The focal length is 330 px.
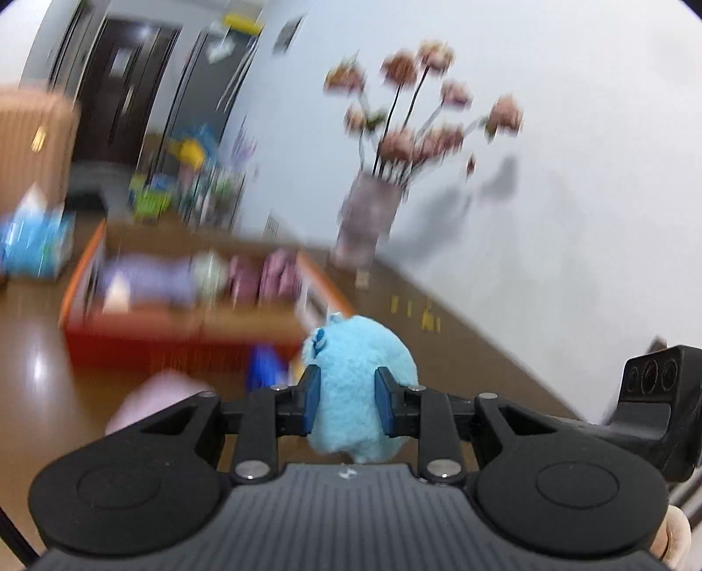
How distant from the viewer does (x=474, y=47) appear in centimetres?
74.0

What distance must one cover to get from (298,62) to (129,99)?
3.207 m

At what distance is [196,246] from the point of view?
1.464 feet

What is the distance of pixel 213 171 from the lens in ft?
6.520

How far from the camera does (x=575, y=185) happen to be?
0.569 metres

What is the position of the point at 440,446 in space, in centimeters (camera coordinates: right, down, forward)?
(2.1, 3.6, 6.9)

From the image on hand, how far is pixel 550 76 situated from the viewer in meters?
0.574

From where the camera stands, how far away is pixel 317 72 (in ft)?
4.702

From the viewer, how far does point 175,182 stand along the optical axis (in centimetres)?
255.0

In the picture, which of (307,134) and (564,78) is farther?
(307,134)

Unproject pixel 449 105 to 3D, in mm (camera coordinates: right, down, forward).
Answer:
(196, -370, 548)

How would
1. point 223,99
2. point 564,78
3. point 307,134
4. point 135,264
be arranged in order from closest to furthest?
point 135,264
point 564,78
point 307,134
point 223,99

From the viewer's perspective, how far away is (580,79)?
20.24 inches

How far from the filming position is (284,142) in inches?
65.00

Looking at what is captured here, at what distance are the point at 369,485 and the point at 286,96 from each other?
2.070 m

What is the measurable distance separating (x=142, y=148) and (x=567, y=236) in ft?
15.234

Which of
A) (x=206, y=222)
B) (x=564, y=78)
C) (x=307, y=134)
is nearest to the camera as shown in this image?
(x=564, y=78)

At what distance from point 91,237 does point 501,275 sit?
0.874 metres

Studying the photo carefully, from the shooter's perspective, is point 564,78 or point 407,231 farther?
point 407,231

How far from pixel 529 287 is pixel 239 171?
2.084 metres

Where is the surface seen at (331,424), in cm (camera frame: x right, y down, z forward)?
(-0.8, 5.7, 13.4)

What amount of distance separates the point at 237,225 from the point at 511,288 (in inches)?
72.60

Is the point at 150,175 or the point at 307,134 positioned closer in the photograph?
the point at 307,134
